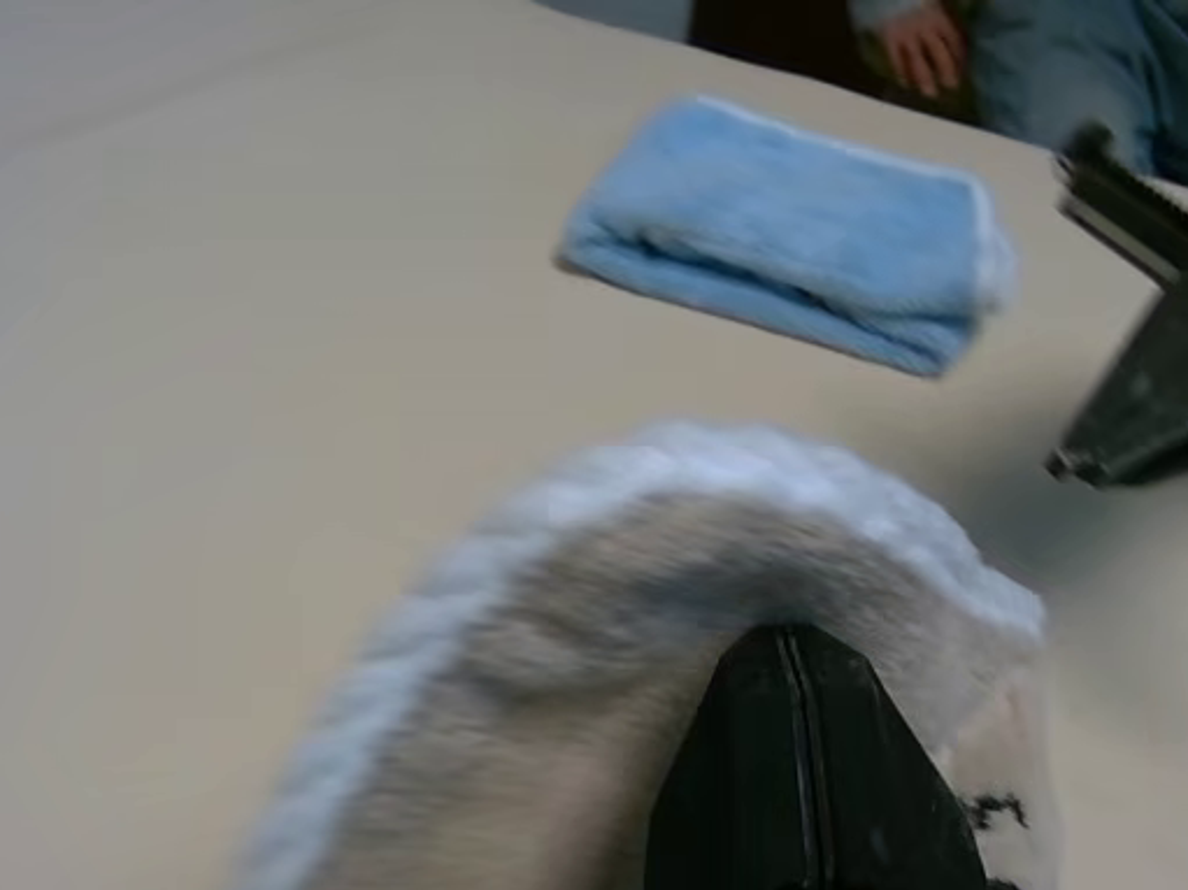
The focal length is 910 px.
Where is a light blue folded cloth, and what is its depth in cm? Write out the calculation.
Location: (793, 226)
Opposite edges: (601, 174), (1007, 293)
Size in the image = √((1007 − 601)² + (293 − 174)²) = 423 px
Actual size ≈ 16.4 cm
Distance from the camera = focal length × actual size ÷ size in the image = 910 × 16.4 ÷ 423 = 35.3 cm
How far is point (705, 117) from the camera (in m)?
0.40
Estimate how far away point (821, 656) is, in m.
0.10
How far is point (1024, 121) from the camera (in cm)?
87.8
